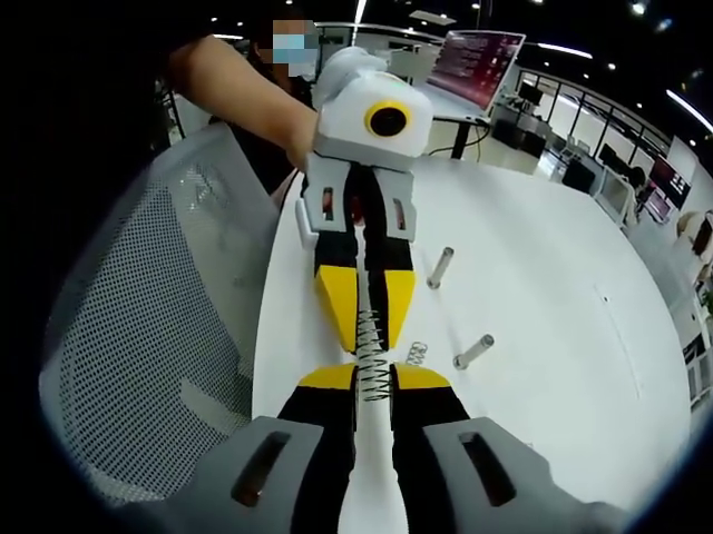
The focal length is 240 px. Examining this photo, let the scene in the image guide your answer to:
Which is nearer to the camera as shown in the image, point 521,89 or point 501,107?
point 521,89

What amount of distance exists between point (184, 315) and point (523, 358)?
1.156ft

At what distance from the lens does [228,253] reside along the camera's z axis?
0.767 ft

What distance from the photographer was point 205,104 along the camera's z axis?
0.609 feet

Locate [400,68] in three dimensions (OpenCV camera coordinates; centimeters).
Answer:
(76.1, -441.2, 398.0)

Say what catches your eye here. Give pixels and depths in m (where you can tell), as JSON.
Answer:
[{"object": "held spring", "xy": [372, 346]}, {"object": "loose spring", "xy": [414, 354], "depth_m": 0.212}]

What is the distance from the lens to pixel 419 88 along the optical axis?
0.57 m

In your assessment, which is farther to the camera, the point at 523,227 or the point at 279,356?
the point at 523,227

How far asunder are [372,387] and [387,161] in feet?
0.48

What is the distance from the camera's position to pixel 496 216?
402 mm

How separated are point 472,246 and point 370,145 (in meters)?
0.26

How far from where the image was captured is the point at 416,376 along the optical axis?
0.296ft

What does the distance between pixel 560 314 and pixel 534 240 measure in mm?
164

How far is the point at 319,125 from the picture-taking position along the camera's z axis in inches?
5.22

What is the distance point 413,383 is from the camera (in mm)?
85

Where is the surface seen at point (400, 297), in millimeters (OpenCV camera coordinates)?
(20, 21, 138)

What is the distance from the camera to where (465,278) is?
289 millimetres

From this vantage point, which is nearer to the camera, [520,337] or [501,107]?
[520,337]
